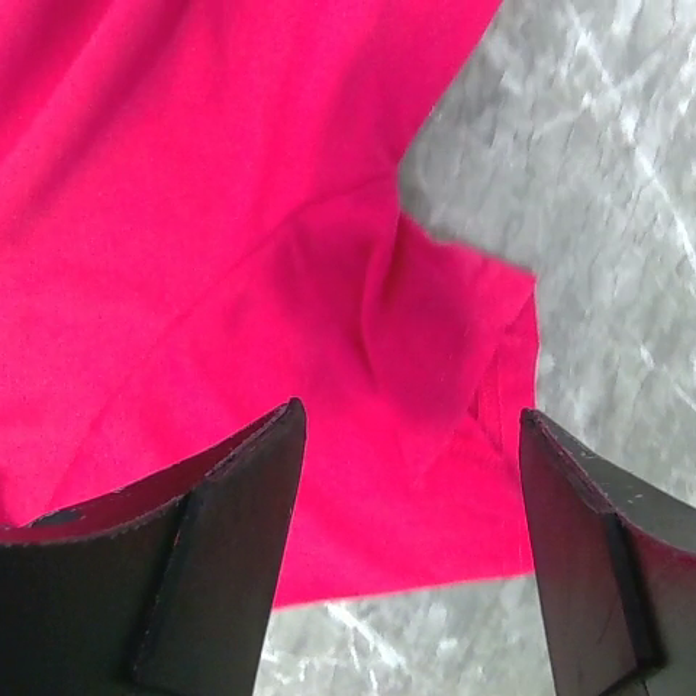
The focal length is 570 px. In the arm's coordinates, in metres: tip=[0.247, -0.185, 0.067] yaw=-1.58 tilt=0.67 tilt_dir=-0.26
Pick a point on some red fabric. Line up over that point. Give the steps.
Red fabric: at (197, 254)
Where the gripper would land: (386, 363)
Gap right in the picture: about -0.061 m
Gap up in the picture: about 0.038 m
Picture right, in the arm's axes = (cos(yaw), sin(yaw)) = (cos(-1.58), sin(-1.58)) = (-0.009, -1.000)
Picture up, in the arm's axes = (-sin(yaw), cos(yaw)) = (1.000, -0.009)
Move = gap right * picture right + gap up * picture up = -0.061 * (-0.009, -1.000) + 0.038 * (1.000, -0.009) = (0.039, 0.061) m
Goal = tip + move = (0.247, -0.185) + (0.039, 0.061) = (0.286, -0.124) m
Length of the move = sqrt(0.039^2 + 0.061^2) = 0.072 m
Already lined up (within 0.02 m)? 0.072 >= 0.02, so no
